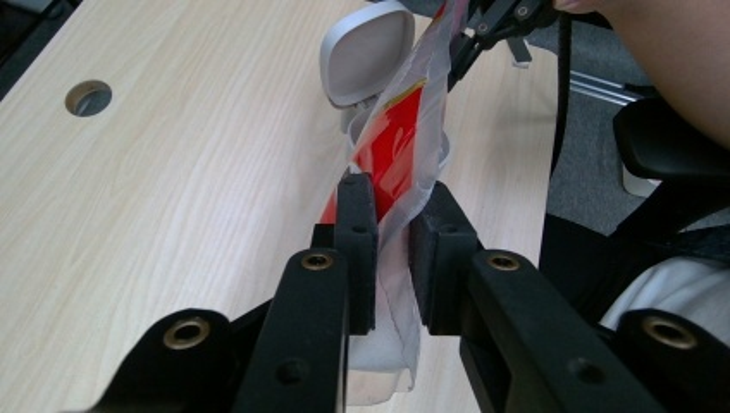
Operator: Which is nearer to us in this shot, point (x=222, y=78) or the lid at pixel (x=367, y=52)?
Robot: The closer one is the lid at pixel (x=367, y=52).
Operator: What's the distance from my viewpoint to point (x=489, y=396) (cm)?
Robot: Maybe 6.9 cm.
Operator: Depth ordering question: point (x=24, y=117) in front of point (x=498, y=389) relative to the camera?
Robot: No.
